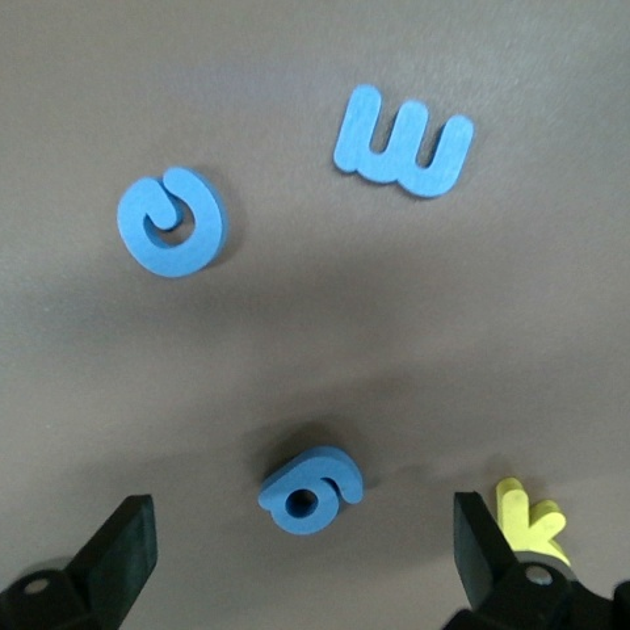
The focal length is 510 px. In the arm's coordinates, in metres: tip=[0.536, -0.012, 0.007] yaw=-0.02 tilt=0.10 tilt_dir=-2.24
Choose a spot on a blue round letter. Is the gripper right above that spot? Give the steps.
Blue round letter: pixel (172, 221)
Spot straight below the gripper: (306, 495)
Offset right in the picture ~ -0.039 m
Offset up in the picture ~ 0.089 m
Picture right, in the arm's axes = (cos(yaw), sin(yaw)) = (cos(-0.02), sin(-0.02)) = (1.000, -0.020)
Picture up, in the arm's axes = (-sin(yaw), cos(yaw)) = (0.020, 1.000)
Move = offset right * picture right + offset up * picture up = -0.039 * (1.000, -0.020) + 0.089 * (0.020, 1.000) = (-0.037, 0.090) m
New position = tip + move = (0.536, -0.012) + (-0.037, 0.090) = (0.499, 0.078) m
Length of the move = sqrt((-0.037)**2 + 0.090**2) = 0.097 m
Lined up (within 0.02 m)? 0.097 >= 0.02, so no
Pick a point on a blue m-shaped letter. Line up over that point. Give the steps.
Blue m-shaped letter: pixel (404, 143)
Spot straight below the gripper: (306, 495)
Offset right in the picture ~ 0.030 m
Offset up in the picture ~ 0.111 m
Picture right, in the arm's axes = (cos(yaw), sin(yaw)) = (cos(-0.02), sin(-0.02)) = (1.000, -0.020)
Picture up, in the arm's axes = (-sin(yaw), cos(yaw)) = (0.020, 1.000)
Move = offset right * picture right + offset up * picture up = 0.030 * (1.000, -0.020) + 0.111 * (0.020, 1.000) = (0.032, 0.110) m
New position = tip + move = (0.536, -0.012) + (0.032, 0.110) = (0.568, 0.098) m
Length of the move = sqrt(0.032**2 + 0.110**2) = 0.115 m
Lined up to begin with (within 0.02 m)? 0.115 >= 0.02, so no
